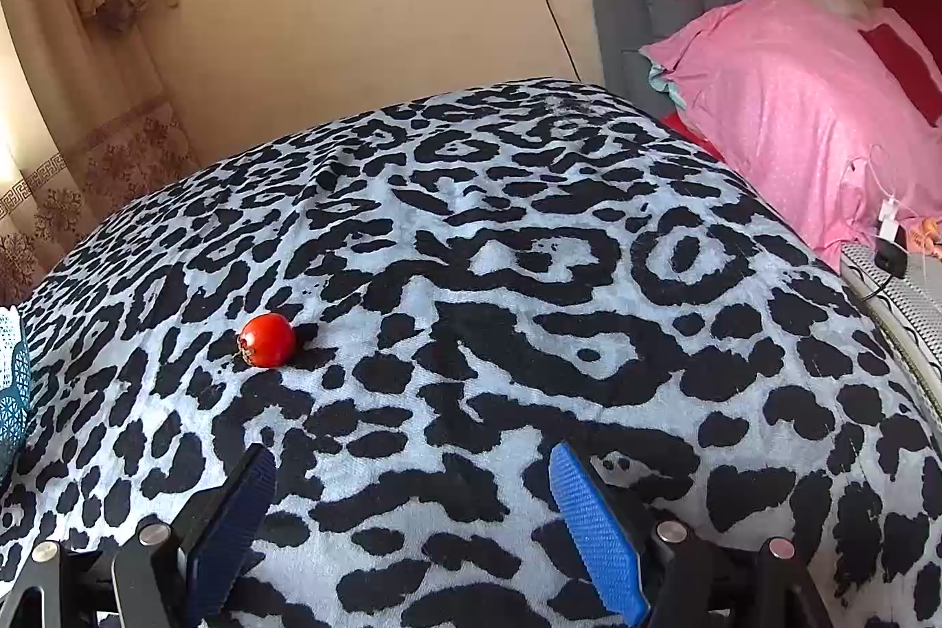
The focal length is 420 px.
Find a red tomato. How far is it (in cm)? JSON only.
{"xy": [265, 341], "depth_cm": 19.2}
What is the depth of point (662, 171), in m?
0.231
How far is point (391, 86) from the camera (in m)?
1.381
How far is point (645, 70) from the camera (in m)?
1.100
